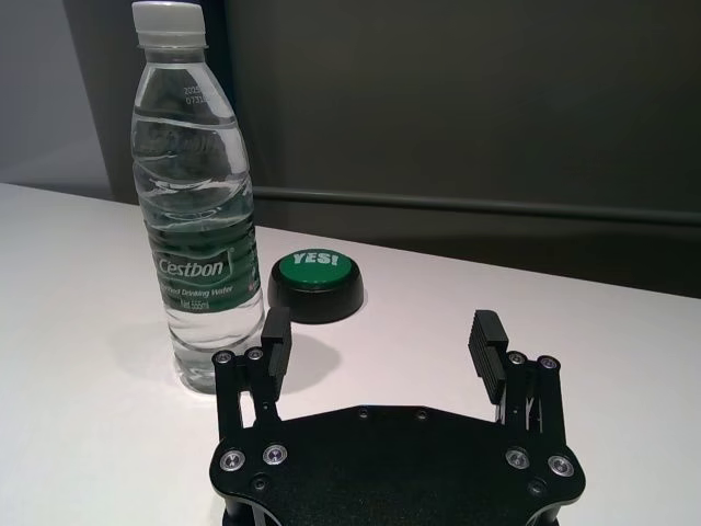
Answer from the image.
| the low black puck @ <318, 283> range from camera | 360 mm |
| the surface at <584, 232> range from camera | 898 mm |
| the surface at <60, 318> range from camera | 370 mm |
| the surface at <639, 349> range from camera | 341 mm |
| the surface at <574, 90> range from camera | 779 mm |
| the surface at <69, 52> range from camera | 562 mm |
